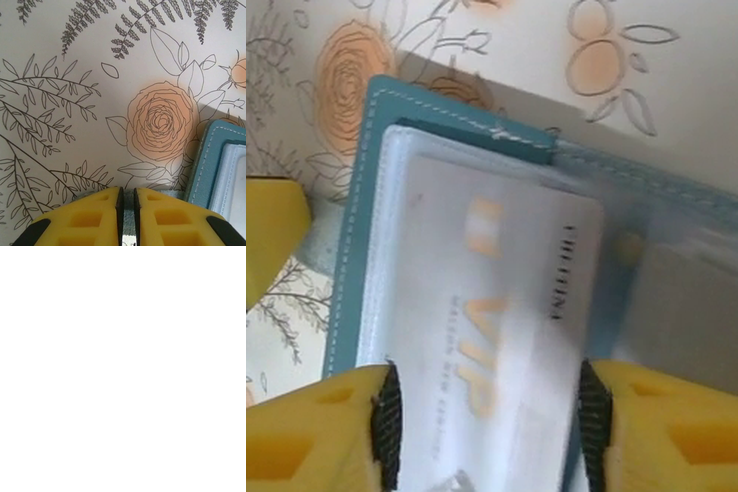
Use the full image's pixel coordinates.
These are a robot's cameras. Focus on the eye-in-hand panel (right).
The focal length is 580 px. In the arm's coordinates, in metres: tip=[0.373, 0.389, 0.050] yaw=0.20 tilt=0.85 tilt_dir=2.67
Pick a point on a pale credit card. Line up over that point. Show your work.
Pale credit card: pixel (495, 286)
Spot straight below the gripper: (559, 361)
Offset right in the picture ≈ -0.015 m
Offset up in the picture ≈ 0.012 m
Picture right, in the arm's axes = (cos(yaw), sin(yaw)) = (cos(0.20), sin(0.20)) = (0.980, 0.199)
Picture up, in the arm's axes = (-sin(yaw), cos(yaw)) = (-0.199, 0.980)
Move = offset right × picture right + offset up × picture up = -0.015 × (0.980, 0.199) + 0.012 × (-0.199, 0.980) = (-0.017, 0.009) m
Goal = tip + move = (0.373, 0.389) + (-0.017, 0.009) = (0.356, 0.398) m
Length of the move = √((-0.017)² + 0.009²) = 0.019 m
Lined up already (within 0.02 m)? 0.019 < 0.02, so yes
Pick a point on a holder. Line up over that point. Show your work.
Holder: pixel (355, 245)
Spot straight below the gripper: (559, 361)
Offset right in the picture ≈ -0.065 m
Offset up in the picture ≈ 0.018 m
Picture right, in the arm's axes = (cos(yaw), sin(yaw)) = (cos(0.20), sin(0.20)) = (0.980, 0.199)
Picture up, in the arm's axes = (-sin(yaw), cos(yaw)) = (-0.199, 0.980)
Move = offset right × picture right + offset up × picture up = -0.065 × (0.980, 0.199) + 0.018 × (-0.199, 0.980) = (-0.067, 0.005) m
Goal = tip + move = (0.373, 0.389) + (-0.067, 0.005) = (0.306, 0.394) m
Length of the move = √((-0.067)² + 0.005²) = 0.067 m
Lined up already (within 0.02 m)? 0.067 ≥ 0.02, so no
